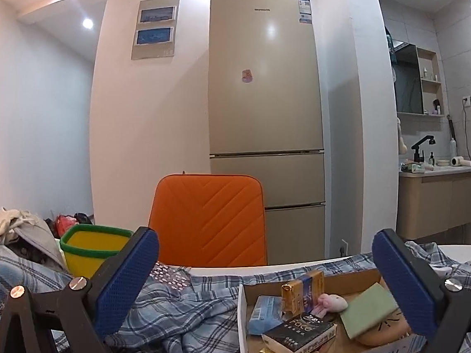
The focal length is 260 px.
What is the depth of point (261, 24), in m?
1.123
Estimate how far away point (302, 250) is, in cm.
114.8
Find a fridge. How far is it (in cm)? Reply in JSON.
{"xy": [263, 89], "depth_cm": 112.6}
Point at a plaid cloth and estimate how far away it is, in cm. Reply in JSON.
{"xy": [176, 345], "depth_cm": 21.4}
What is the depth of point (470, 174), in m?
1.369
